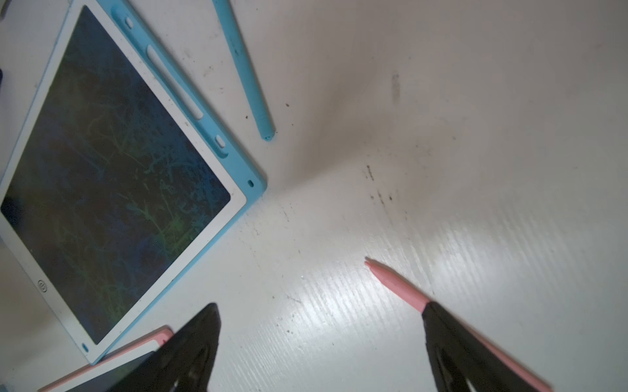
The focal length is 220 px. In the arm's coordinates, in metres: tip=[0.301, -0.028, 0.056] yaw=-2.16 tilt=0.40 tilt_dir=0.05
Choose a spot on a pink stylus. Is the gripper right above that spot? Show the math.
Pink stylus: pixel (409, 293)
Going straight down, the gripper lands at: (335, 268)
Offset right in the picture: about 0.044 m
Offset up in the picture: about -0.009 m
Picture right, in the arm's axes = (cos(yaw), sin(yaw)) = (cos(-2.16), sin(-2.16)) = (-0.556, -0.831)
Picture up, in the arm's axes = (-sin(yaw), cos(yaw)) = (0.831, -0.556)
Move = offset right * picture right + offset up * picture up = 0.044 * (-0.556, -0.831) + (-0.009) * (0.831, -0.556) = (-0.032, -0.032) m
Target = tip + move = (0.301, -0.028) + (-0.032, -0.032) = (0.269, -0.060) m
Length of the move = sqrt((-0.032)^2 + (-0.032)^2) = 0.045 m
Lined up (within 0.02 m)? 0.045 >= 0.02, so no
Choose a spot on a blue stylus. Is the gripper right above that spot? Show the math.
Blue stylus: pixel (269, 128)
Going straight down, the gripper lands at: (335, 268)
Offset right in the picture: about -0.041 m
Offset up in the picture: about 0.081 m
Picture right, in the arm's axes = (cos(yaw), sin(yaw)) = (cos(-2.16), sin(-2.16)) = (-0.556, -0.831)
Picture up, in the arm's axes = (-sin(yaw), cos(yaw)) = (0.831, -0.556)
Move = offset right * picture right + offset up * picture up = -0.041 * (-0.556, -0.831) + 0.081 * (0.831, -0.556) = (0.090, -0.011) m
Target = tip + move = (0.301, -0.028) + (0.090, -0.011) = (0.391, -0.039) m
Length of the move = sqrt(0.090^2 + (-0.011)^2) = 0.091 m
Lined up (within 0.02 m)? 0.091 >= 0.02, so no
